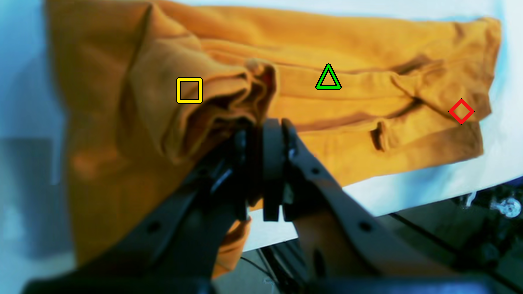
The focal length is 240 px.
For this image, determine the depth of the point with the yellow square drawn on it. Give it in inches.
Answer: 4.2 inches
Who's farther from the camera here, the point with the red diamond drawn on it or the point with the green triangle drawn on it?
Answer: The point with the red diamond drawn on it
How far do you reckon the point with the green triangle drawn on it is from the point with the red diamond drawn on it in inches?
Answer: 7.5 inches
